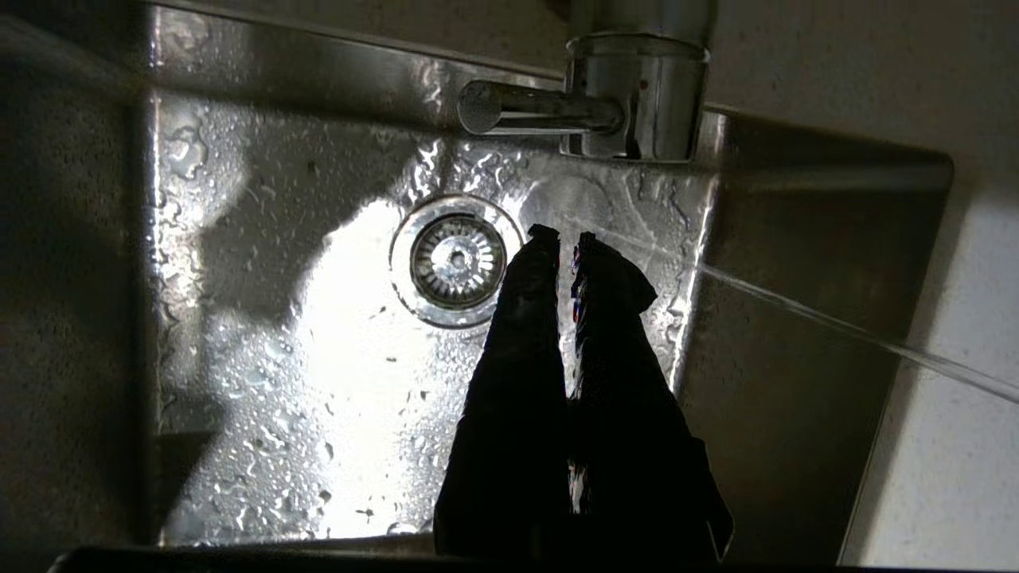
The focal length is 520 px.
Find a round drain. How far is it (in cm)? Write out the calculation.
Position in the image: (458, 235)
Edges: (425, 321), (475, 197)
Apparent span = √((475 - 425)² + (321 - 197)²) = 134 px
Actual span ≈ 11.9 cm
Depth = focal length · actual span / apparent span = 520 · 11.9 / 134 = 46.2 cm
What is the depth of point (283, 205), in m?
0.420
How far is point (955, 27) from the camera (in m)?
0.271
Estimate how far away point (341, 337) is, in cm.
45.6
